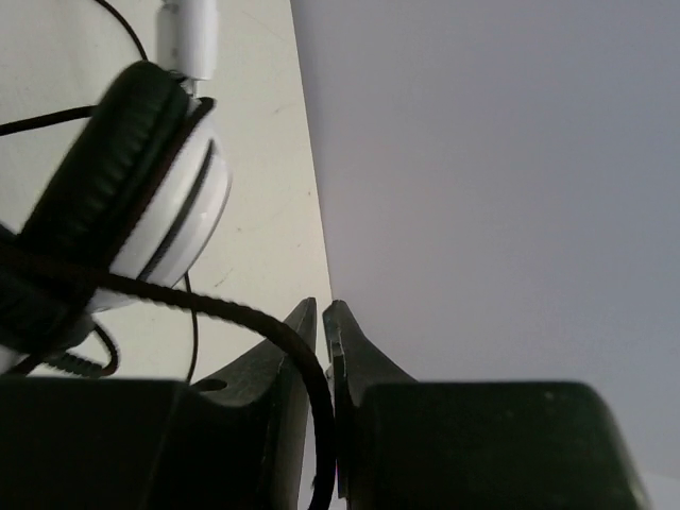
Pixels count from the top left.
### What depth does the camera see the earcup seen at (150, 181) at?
0.137 m.

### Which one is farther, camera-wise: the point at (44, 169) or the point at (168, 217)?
The point at (44, 169).

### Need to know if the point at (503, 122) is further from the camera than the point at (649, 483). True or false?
False.

